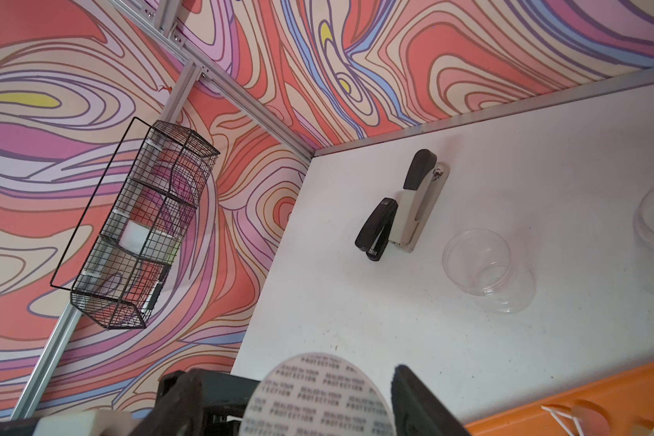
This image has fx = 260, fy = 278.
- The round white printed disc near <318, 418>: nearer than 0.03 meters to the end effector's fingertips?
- yes
